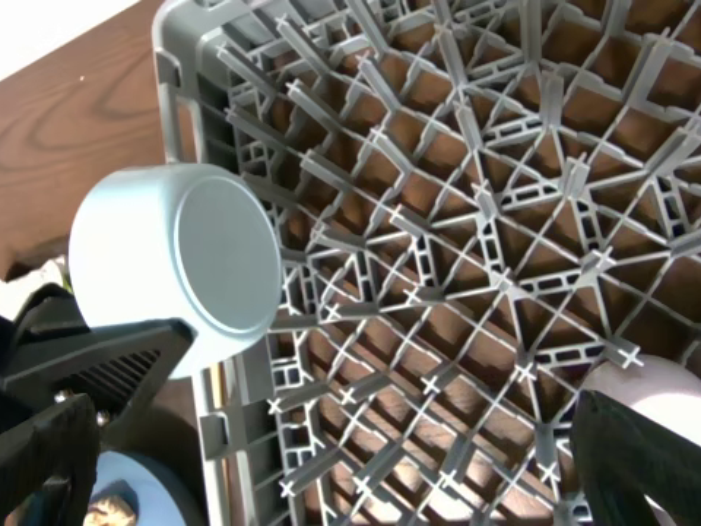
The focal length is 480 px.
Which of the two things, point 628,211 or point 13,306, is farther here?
point 13,306

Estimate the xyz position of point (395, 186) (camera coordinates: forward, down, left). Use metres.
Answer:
(0.376, -0.061, -0.035)

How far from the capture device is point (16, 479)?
6.8 centimetres

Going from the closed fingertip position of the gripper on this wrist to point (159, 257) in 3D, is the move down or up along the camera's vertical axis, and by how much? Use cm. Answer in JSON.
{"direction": "up", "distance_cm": 3.7}

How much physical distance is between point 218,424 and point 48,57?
51.2 cm

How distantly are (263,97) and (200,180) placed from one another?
23.5 centimetres

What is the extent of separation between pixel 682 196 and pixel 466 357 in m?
0.177

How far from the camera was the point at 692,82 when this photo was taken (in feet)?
1.022

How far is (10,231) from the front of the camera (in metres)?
0.563

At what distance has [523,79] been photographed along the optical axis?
352mm

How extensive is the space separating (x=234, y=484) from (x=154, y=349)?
18.1 cm

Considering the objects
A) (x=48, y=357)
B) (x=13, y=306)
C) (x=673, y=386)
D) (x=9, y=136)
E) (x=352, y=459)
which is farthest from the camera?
(x=9, y=136)

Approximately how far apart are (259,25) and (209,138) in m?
0.108

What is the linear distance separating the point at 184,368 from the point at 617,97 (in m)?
0.323

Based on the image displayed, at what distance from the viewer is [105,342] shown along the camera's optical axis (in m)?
0.200

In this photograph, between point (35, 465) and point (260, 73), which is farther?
point (260, 73)

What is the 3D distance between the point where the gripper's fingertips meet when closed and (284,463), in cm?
32.6

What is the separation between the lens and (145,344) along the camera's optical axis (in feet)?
0.661

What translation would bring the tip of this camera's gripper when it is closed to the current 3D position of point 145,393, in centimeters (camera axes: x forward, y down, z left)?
(12.1, 2.6, 9.2)

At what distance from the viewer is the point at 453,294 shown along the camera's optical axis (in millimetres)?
355

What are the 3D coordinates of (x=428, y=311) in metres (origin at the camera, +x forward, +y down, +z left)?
(0.361, 0.037, -0.059)

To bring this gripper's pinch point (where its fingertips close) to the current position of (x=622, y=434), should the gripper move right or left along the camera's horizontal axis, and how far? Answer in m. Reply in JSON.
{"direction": "right", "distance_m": 0.049}

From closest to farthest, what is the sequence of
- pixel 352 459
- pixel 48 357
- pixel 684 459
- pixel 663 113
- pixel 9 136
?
1. pixel 684 459
2. pixel 48 357
3. pixel 663 113
4. pixel 352 459
5. pixel 9 136

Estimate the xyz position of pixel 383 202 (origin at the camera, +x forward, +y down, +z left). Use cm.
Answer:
(37.1, -4.7, -2.5)

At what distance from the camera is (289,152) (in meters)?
0.422

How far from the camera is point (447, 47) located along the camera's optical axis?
306mm

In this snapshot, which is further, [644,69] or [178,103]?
[178,103]
